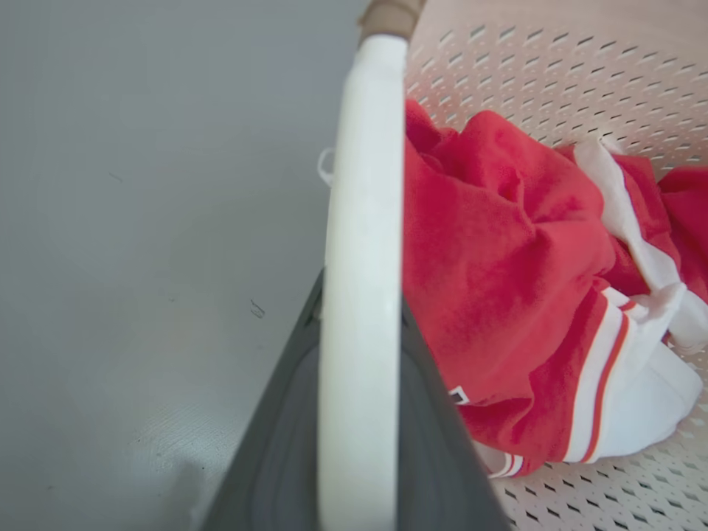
please estimate depth for the point at <495, 422>
Reply in plain English.

Looking through the camera, the point at <495, 422> is about 0.162 m away.

What's the camera depth reading for the point at <650, 189>? Reply in plain English.

The photo places the point at <650, 189> at a depth of 0.189 m.

How far are the point at <650, 189> and the point at <545, 101> from each other? Reply in plain English.

As the crow flies, the point at <650, 189> to the point at <545, 101> is 0.072 m.

